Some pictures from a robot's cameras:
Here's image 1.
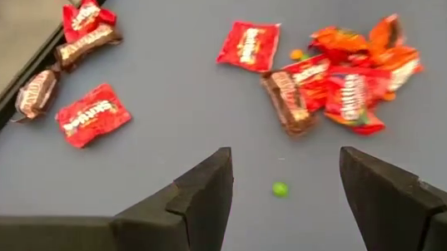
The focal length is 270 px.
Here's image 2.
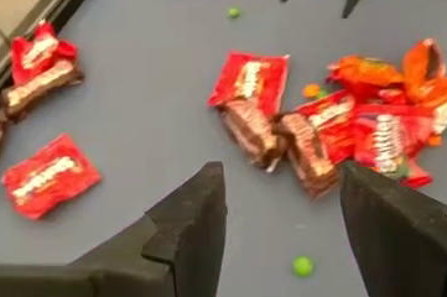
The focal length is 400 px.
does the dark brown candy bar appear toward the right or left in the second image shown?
Left.

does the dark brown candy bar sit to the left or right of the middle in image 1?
Right.

